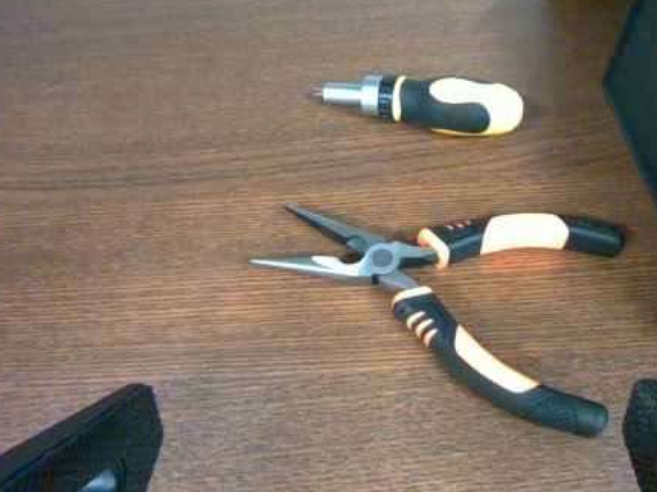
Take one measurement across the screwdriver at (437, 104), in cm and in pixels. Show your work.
True size ≈ 11.0 cm
Opposite edges: (325, 102), (521, 107)
Apparent size = √((521 - 325)² + (107 - 102)²) = 196 px
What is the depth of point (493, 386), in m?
0.184
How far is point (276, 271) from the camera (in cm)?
23.1
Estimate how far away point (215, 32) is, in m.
0.335
